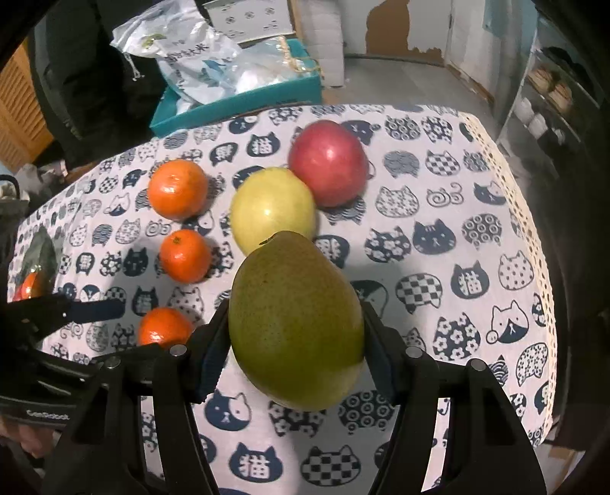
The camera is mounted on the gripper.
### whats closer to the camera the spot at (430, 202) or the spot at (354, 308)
spot at (354, 308)

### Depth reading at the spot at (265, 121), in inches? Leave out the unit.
10.0

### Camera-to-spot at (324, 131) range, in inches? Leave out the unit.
6.5

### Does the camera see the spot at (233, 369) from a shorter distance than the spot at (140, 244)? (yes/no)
Yes

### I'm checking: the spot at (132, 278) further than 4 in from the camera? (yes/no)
Yes

